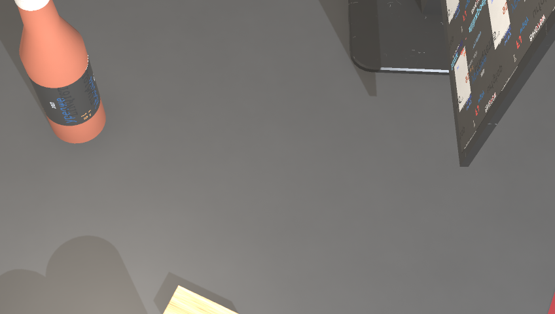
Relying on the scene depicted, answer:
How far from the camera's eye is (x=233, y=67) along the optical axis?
0.85 metres

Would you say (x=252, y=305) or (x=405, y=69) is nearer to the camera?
(x=252, y=305)

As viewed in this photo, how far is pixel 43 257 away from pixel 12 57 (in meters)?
0.25

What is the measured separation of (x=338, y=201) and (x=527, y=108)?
0.26m

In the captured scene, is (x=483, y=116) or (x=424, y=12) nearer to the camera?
(x=483, y=116)

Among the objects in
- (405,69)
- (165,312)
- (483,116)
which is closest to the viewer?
(483,116)

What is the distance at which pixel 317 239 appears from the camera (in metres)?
0.77

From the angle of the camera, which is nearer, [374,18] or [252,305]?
[252,305]

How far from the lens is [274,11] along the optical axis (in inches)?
35.24

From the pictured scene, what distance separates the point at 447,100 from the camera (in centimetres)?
85.3

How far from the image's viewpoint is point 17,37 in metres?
0.85

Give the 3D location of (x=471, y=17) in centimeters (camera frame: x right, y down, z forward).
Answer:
(17.8, -12.8, 66.8)

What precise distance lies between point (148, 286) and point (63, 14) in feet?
1.17

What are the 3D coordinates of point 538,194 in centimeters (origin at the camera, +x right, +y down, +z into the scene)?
(28.9, 4.2, 80.6)

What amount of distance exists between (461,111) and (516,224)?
0.575 feet

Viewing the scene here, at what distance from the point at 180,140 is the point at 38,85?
172 millimetres

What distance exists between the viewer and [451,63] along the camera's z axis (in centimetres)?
72.5

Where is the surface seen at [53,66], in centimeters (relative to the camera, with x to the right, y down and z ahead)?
(-20.6, -8.3, 67.0)

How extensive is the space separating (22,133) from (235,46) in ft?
0.86

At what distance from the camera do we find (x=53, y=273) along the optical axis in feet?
2.40

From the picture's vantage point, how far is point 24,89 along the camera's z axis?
0.82 m

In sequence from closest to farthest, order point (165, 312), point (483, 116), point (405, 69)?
point (483, 116)
point (165, 312)
point (405, 69)

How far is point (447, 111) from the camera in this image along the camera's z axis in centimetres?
84.6
